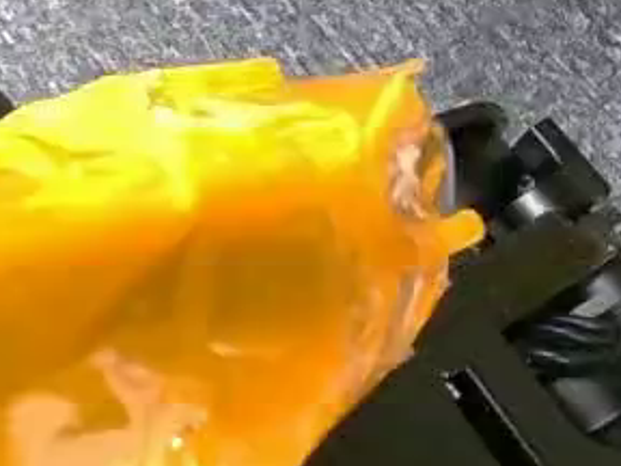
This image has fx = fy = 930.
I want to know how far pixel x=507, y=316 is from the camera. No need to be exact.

8 in

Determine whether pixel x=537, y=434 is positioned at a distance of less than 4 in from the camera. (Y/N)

N

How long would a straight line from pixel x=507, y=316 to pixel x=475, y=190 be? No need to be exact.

2 in

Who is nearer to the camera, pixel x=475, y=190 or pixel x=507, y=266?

pixel x=507, y=266

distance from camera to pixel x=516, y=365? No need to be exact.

7 in

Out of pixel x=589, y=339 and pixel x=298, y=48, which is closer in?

pixel x=589, y=339

